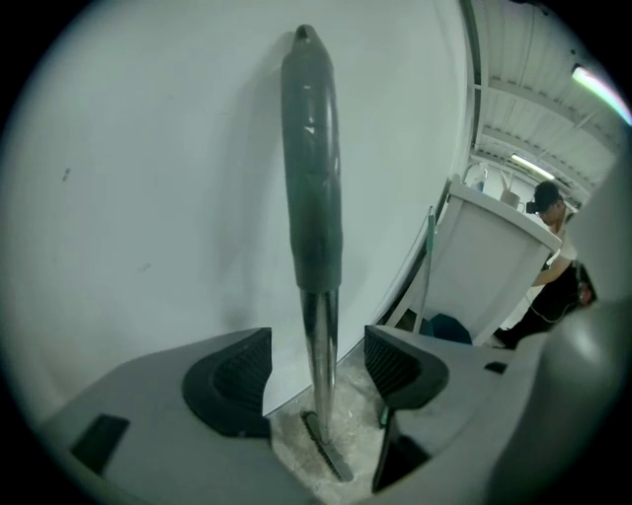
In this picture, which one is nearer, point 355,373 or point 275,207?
point 275,207

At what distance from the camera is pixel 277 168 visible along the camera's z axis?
6.9cm

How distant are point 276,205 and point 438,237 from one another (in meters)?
0.699

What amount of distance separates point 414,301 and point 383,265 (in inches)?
22.54

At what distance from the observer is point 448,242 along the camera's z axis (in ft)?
1.703

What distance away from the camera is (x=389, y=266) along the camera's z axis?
12.66 inches

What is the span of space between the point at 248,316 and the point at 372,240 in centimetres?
16.8

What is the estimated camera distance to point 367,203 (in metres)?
0.147

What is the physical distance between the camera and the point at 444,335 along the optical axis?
1.777ft

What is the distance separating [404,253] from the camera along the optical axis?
0.374 metres

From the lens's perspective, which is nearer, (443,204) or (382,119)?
(382,119)

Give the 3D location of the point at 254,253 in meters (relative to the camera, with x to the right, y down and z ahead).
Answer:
(-0.039, 0.001, 0.086)

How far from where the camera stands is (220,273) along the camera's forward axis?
0.076 m

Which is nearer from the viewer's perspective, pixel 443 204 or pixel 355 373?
pixel 443 204

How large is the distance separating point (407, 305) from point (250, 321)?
813mm

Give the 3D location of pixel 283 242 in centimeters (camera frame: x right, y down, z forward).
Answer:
(-2.3, -0.7, 9.7)

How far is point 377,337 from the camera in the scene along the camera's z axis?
69 millimetres
